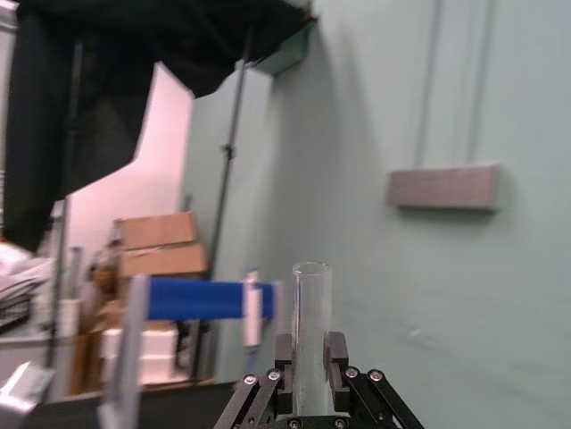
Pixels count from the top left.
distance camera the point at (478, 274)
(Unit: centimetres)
70.8
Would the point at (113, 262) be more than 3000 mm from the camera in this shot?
no
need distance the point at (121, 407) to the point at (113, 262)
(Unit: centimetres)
167.1
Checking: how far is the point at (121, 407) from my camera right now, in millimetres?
529
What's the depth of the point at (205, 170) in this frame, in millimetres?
2233
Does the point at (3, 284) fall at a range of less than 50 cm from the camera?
no
